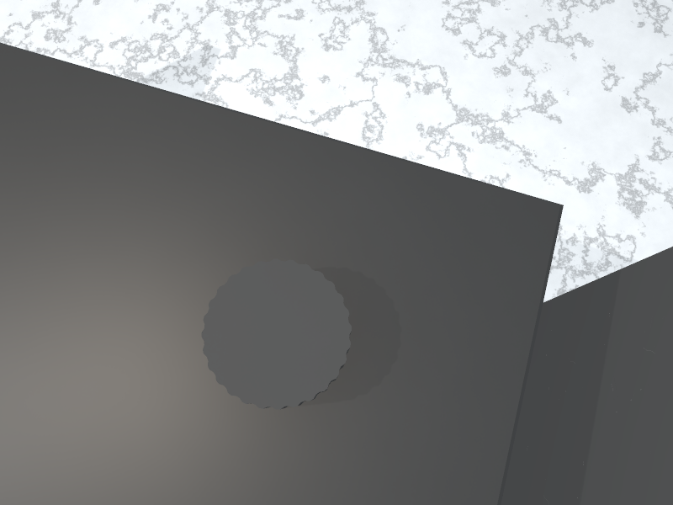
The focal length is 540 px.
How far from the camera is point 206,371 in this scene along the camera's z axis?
0.215m

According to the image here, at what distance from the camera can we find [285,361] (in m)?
0.192

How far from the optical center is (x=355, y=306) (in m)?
0.223

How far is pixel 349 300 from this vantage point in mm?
223

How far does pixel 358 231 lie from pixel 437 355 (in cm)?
6.1

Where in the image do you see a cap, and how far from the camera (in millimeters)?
(277,334), 195 millimeters

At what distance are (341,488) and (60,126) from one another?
0.648ft

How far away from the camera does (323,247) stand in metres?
0.229

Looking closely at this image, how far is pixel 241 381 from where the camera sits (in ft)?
0.624

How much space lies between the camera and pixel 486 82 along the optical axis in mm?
1130

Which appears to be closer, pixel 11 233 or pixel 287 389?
pixel 287 389

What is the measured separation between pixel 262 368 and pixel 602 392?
20.1cm

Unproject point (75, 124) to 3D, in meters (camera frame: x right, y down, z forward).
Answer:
(-0.118, -0.058, 0.242)

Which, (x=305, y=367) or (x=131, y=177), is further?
(x=131, y=177)

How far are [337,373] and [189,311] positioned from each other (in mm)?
70

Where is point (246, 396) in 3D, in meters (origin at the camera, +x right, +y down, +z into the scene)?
(-0.032, 0.051, 0.189)

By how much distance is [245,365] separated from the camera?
7.55 inches

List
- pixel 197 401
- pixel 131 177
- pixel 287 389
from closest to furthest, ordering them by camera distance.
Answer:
1. pixel 287 389
2. pixel 197 401
3. pixel 131 177
